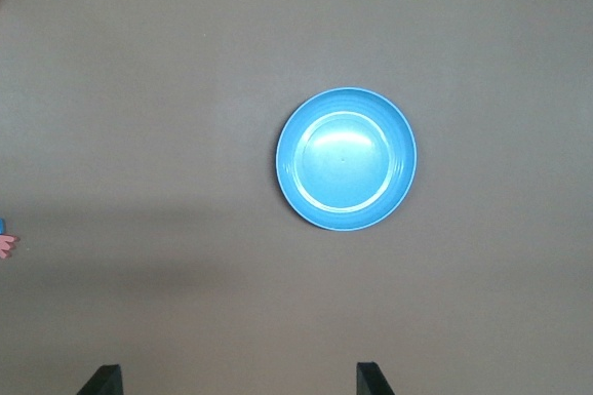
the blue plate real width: 19.5 cm
